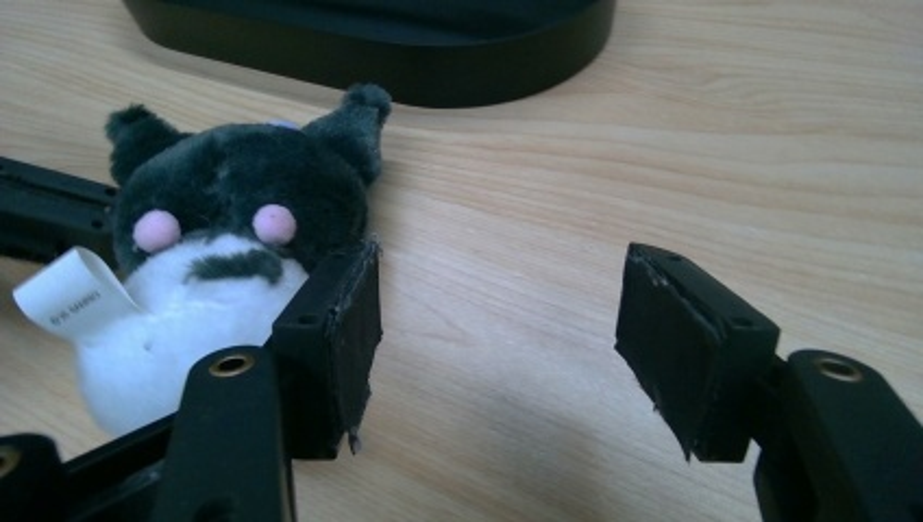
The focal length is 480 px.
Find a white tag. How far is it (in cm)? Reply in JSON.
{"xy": [75, 294], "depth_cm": 8.7}
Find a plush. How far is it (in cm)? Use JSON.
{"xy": [218, 262], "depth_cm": 10.3}
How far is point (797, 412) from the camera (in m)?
0.061
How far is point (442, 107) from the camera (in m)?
0.209
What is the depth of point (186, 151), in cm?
12.9
